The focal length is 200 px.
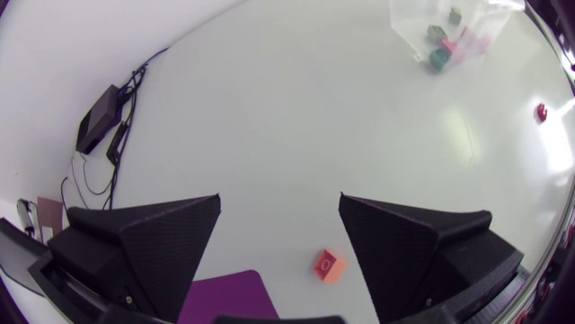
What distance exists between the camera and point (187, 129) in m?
0.345

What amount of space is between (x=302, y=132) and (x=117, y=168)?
0.440 metres

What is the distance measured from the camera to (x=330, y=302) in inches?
7.88

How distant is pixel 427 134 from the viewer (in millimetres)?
232

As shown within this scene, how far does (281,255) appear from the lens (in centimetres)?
23.8

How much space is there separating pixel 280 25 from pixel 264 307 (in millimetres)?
493

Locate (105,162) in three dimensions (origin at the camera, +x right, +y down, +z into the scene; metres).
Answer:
(-0.477, 0.043, 0.409)

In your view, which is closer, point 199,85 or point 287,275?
point 287,275

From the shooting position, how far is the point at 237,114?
32.2 cm

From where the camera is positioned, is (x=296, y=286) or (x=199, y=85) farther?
(x=199, y=85)

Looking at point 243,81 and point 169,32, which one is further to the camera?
point 169,32

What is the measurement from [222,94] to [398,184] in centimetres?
31.4

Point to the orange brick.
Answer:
(328,265)

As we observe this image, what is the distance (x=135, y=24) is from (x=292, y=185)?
0.544m

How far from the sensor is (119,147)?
40.1cm

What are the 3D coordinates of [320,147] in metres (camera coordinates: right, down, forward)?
(0.055, 0.001, 0.270)

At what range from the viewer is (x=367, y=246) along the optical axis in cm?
7.5

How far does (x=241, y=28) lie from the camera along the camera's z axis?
0.399 meters
